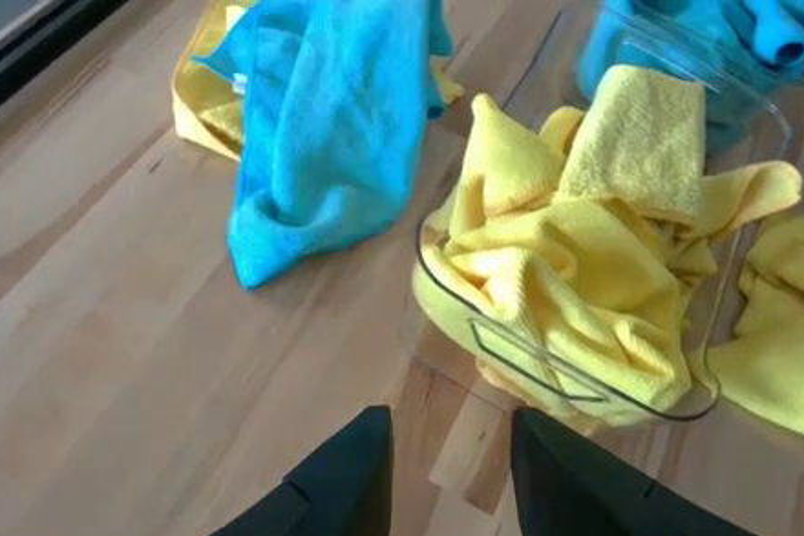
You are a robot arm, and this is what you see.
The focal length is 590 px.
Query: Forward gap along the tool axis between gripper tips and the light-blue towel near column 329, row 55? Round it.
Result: About 35 cm.
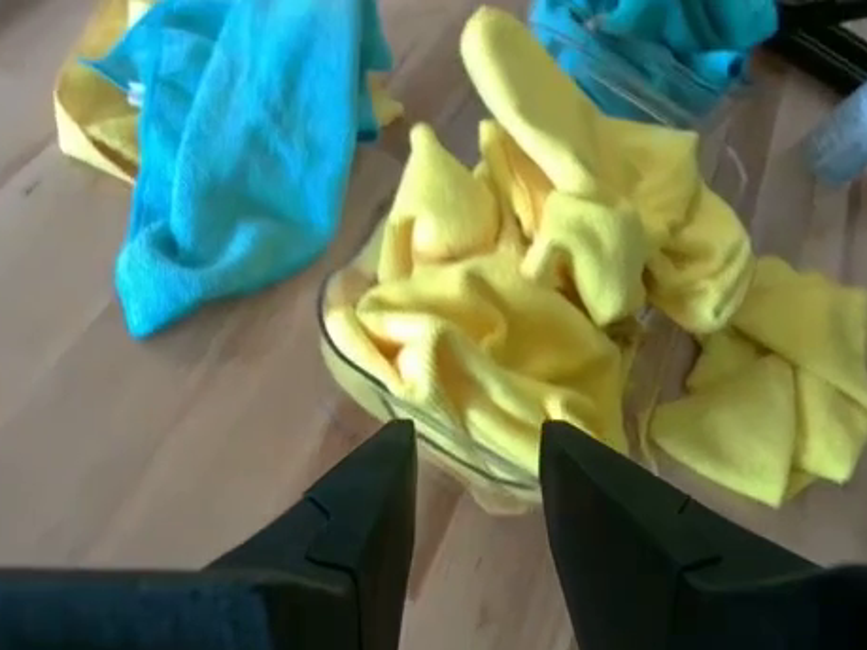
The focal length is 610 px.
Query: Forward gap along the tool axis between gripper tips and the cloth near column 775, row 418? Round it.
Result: About 26 cm.
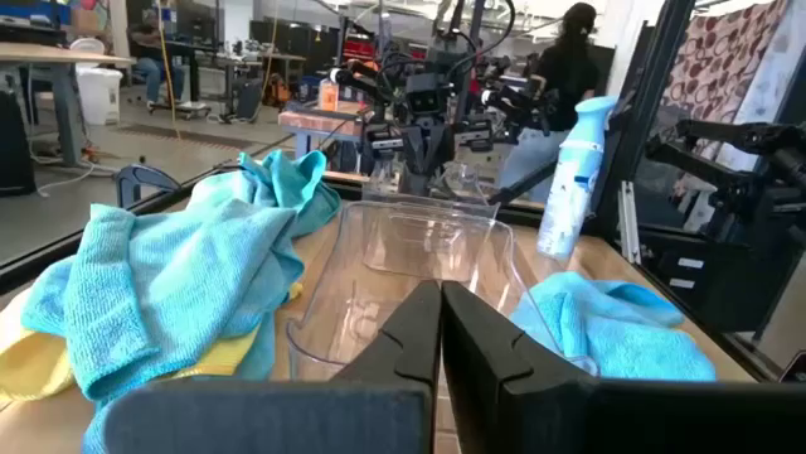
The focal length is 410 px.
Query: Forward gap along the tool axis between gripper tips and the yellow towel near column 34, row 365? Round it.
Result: About 13 cm.
